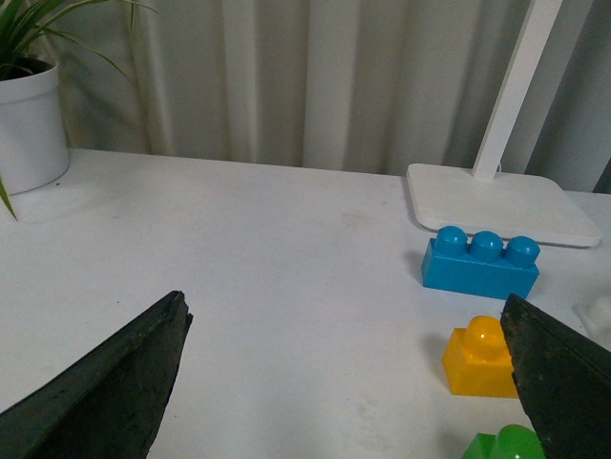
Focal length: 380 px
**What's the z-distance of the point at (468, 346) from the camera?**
25.7 cm

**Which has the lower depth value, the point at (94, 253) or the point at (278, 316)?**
The point at (278, 316)

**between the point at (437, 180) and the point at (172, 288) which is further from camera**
The point at (437, 180)

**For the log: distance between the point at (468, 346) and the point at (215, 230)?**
28.9 cm

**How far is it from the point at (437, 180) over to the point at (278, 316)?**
33.1 cm

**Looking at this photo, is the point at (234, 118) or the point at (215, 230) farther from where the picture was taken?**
The point at (234, 118)

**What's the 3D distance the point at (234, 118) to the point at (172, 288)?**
34.5 cm

